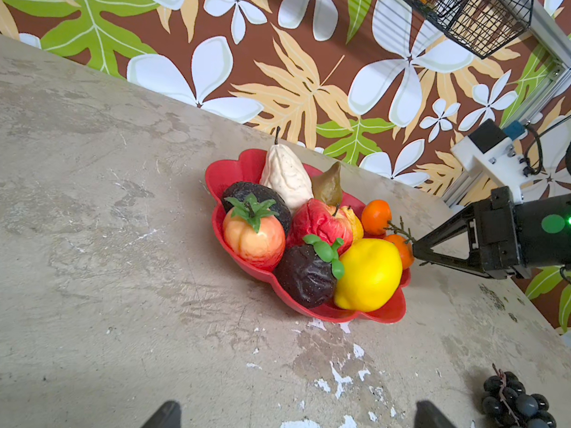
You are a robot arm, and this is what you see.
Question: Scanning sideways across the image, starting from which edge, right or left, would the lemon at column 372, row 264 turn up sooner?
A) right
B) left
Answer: A) right

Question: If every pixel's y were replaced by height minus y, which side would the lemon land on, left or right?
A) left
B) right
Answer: B) right

